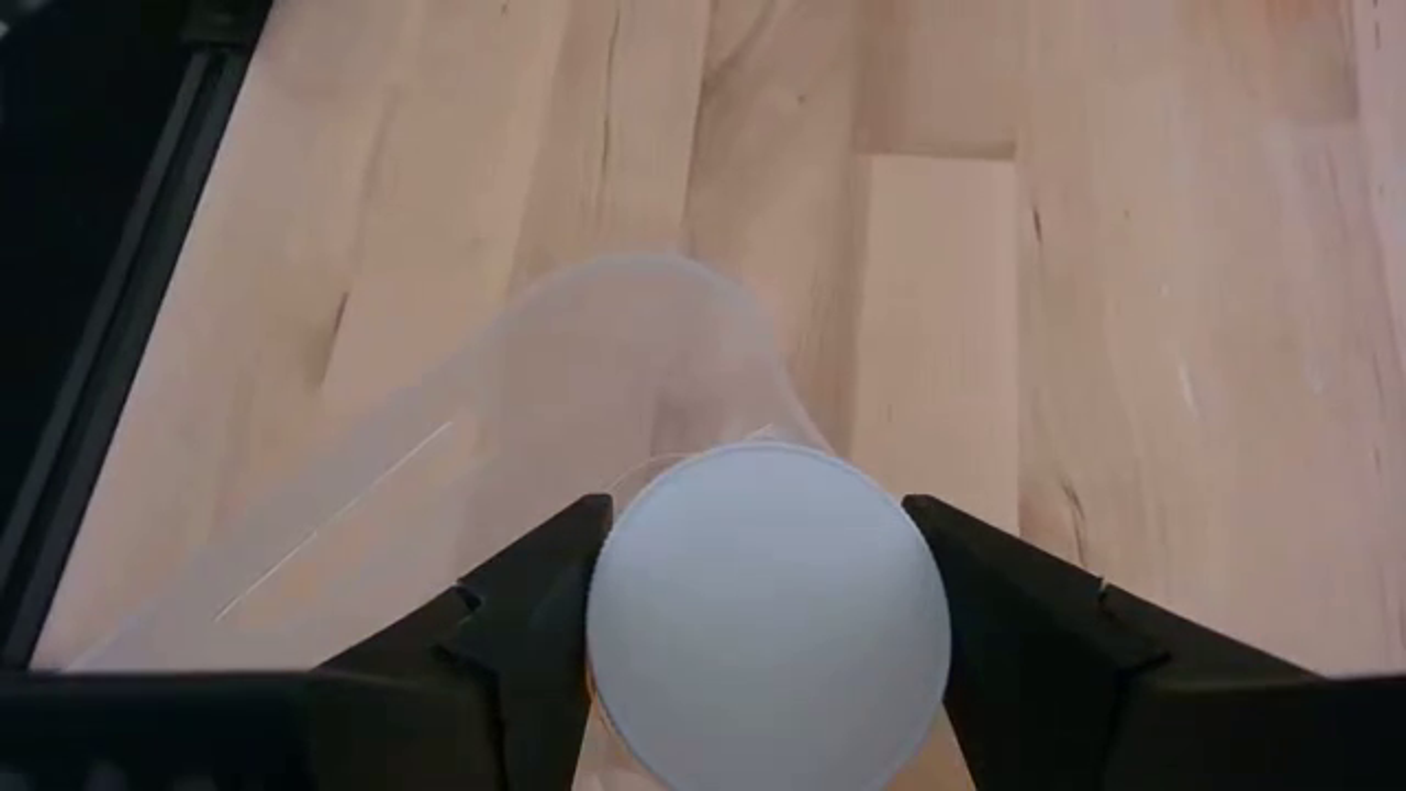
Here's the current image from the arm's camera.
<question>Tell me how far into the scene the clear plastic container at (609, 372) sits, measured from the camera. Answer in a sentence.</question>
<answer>It's roughly 18.9 centimeters from the lens.</answer>
